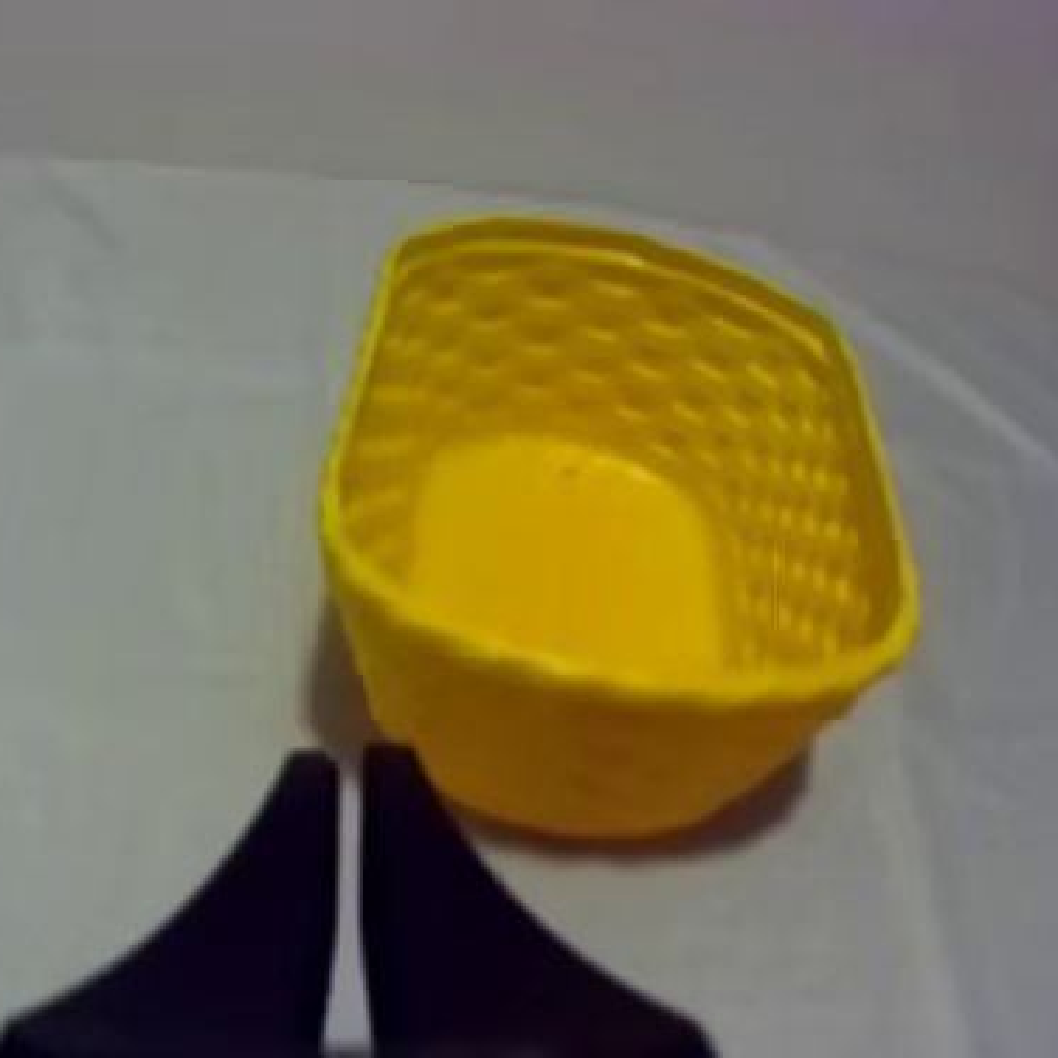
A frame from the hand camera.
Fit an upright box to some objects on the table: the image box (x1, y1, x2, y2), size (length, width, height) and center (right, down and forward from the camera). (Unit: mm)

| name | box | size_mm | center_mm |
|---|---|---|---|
| yellow basket | [321, 219, 917, 836] | [219, 178, 104] | [23, -2, 384] |

